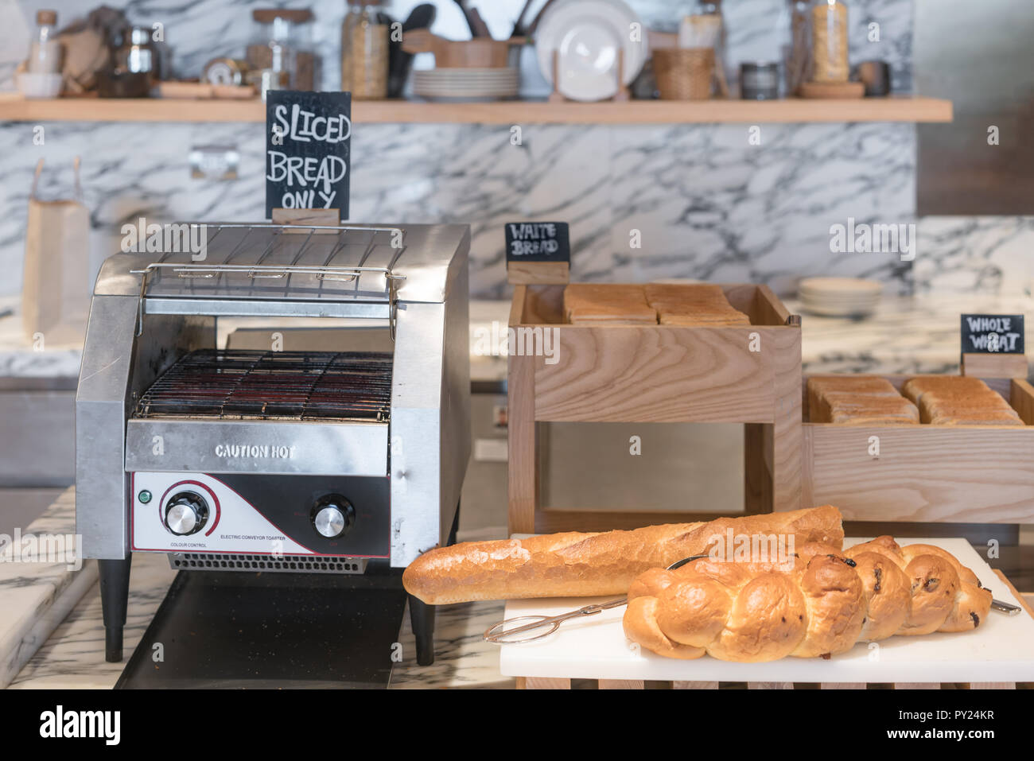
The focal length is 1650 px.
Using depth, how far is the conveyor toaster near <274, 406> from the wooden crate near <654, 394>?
0.42 m.
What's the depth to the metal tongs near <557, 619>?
1.64 m.
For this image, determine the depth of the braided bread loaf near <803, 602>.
1.56 m.
